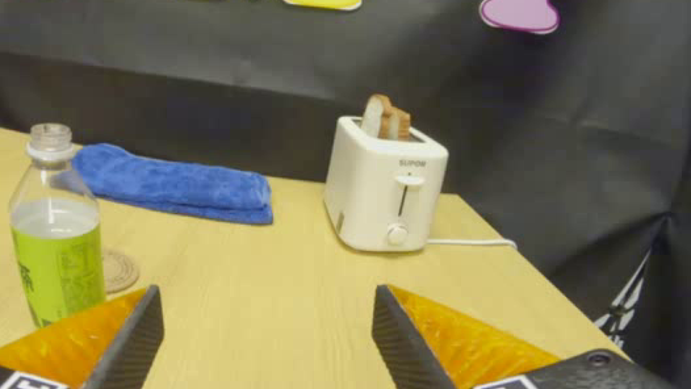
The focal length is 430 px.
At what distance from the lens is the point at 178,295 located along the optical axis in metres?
0.396

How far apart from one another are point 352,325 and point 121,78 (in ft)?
2.173

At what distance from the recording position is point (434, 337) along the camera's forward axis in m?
0.125

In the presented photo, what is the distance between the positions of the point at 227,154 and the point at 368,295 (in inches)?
17.30

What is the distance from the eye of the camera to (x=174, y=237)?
0.509 metres

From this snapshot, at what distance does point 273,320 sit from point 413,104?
47.4cm

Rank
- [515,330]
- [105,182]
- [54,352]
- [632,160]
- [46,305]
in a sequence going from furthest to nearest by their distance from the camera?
[632,160], [105,182], [515,330], [46,305], [54,352]

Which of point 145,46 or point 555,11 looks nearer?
point 555,11

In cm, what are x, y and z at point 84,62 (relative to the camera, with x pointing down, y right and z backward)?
(-28.4, -52.5, -69.2)

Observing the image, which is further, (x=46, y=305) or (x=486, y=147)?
(x=486, y=147)

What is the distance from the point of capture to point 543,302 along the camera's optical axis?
0.459 m

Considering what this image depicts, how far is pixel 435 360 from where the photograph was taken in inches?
4.27

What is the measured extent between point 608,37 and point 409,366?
2.401 ft

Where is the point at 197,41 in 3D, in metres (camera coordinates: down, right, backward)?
(-0.308, -0.264, -0.676)

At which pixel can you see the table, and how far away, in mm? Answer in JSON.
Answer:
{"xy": [272, 360], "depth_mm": 333}

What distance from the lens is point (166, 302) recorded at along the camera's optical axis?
38.0cm

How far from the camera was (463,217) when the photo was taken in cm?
69.0

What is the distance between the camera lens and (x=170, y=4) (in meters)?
0.653
